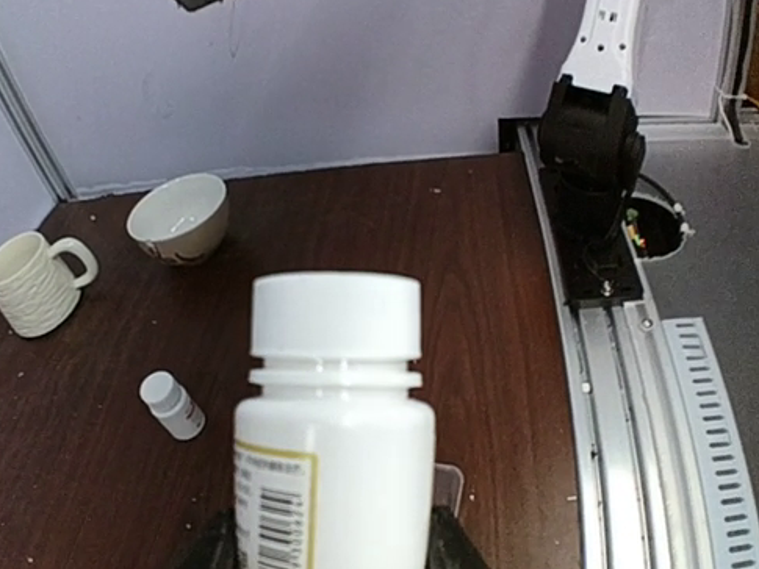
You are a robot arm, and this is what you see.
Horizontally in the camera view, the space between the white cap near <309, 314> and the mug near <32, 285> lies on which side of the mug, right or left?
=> right
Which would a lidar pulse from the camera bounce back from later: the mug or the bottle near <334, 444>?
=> the mug
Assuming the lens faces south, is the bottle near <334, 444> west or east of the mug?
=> west
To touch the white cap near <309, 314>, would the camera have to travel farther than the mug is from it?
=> no
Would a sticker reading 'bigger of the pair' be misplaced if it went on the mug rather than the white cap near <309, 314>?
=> no
